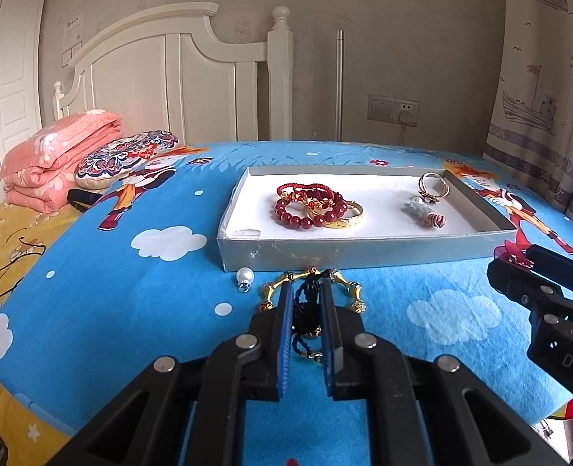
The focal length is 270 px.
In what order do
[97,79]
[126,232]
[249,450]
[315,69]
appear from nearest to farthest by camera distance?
[249,450] < [126,232] < [315,69] < [97,79]

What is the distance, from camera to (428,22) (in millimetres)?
594

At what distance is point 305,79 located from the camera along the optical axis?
82.1 cm

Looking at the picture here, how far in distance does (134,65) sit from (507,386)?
140.7 centimetres

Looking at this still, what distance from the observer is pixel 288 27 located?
705 millimetres

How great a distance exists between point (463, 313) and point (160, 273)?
0.835ft

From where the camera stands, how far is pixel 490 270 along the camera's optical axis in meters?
0.130

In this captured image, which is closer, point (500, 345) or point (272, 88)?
point (500, 345)

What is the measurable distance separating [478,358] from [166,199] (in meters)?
0.388

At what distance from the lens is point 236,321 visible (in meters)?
0.179

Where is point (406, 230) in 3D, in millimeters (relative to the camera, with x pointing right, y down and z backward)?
(127, -2, -265)

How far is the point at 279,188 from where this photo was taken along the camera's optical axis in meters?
0.317

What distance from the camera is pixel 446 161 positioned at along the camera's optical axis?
19.62 inches

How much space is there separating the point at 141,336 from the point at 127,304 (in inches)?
1.53

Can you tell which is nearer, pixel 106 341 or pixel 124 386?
pixel 124 386

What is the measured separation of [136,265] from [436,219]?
0.306m

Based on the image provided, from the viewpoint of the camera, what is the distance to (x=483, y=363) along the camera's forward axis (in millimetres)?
128

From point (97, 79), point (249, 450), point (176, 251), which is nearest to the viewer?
point (249, 450)

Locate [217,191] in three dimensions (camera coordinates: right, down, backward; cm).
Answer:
(-9.7, -5.7, -36.2)

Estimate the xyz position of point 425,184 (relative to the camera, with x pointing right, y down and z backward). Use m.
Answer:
(0.203, -0.071, -0.352)

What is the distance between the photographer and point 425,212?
0.271 metres

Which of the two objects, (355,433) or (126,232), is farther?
(126,232)

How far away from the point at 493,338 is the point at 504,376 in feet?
0.113
